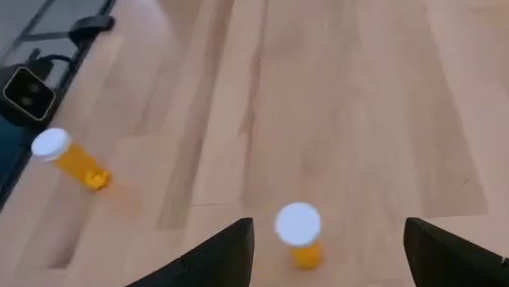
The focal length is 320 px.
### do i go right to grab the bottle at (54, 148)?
no

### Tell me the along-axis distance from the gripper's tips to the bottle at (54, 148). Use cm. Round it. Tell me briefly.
13 centimeters more.

